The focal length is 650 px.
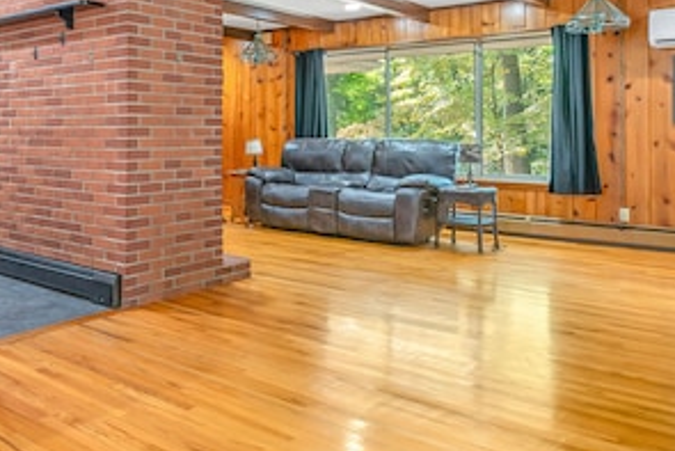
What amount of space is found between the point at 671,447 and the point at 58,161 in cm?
343

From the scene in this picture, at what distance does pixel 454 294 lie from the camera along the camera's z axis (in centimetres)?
466

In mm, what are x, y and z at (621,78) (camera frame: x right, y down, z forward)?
(2592, -1452, 6893)

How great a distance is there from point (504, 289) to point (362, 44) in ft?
13.8

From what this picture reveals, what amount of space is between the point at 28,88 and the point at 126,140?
117cm

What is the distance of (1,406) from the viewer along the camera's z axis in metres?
2.39

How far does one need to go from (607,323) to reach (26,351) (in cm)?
318

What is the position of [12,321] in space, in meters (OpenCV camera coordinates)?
(-1.81, 0.55, 3.38)

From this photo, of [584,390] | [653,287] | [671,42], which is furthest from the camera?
[671,42]

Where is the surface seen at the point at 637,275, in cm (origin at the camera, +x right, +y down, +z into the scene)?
(213, 32, 562)

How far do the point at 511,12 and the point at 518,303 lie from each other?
3.90m

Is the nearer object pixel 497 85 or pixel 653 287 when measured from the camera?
pixel 653 287

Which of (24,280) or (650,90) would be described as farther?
(650,90)

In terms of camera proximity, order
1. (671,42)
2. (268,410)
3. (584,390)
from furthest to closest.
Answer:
(671,42), (584,390), (268,410)

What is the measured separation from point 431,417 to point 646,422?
2.59 feet

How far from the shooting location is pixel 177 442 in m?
2.27

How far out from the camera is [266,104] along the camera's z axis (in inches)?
348

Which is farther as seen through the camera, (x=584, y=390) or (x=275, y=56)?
(x=275, y=56)

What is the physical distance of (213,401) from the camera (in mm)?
2624

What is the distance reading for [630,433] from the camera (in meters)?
2.73

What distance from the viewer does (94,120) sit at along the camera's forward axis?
3794 mm

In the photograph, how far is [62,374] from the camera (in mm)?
2739

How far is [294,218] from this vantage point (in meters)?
6.96
